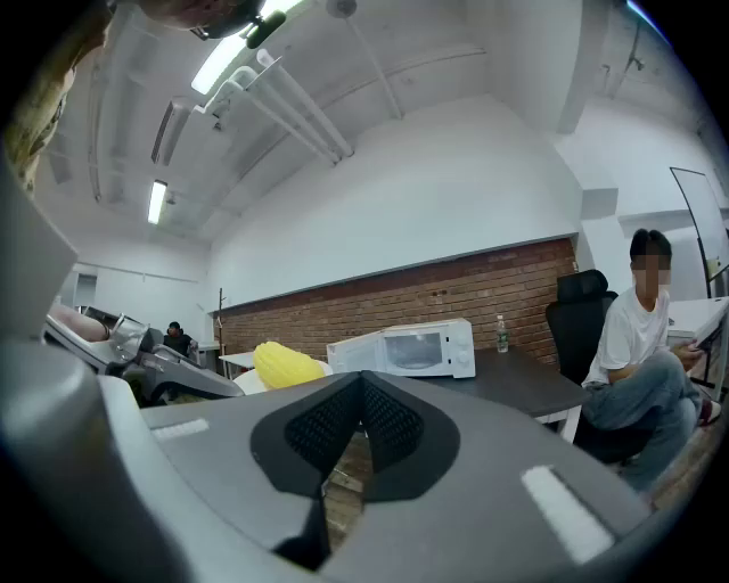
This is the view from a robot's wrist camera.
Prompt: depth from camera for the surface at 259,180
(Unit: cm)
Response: Roughly 203.4 centimetres from the viewpoint.

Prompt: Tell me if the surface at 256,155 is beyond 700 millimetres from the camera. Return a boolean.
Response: true

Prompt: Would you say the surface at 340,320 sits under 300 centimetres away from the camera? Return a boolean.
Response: true

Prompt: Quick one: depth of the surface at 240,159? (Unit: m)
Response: 1.695 metres.

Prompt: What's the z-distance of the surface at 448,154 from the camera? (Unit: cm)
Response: 111.9 centimetres or so.

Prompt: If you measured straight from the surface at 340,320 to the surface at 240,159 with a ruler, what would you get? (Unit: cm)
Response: roughly 250.8 centimetres

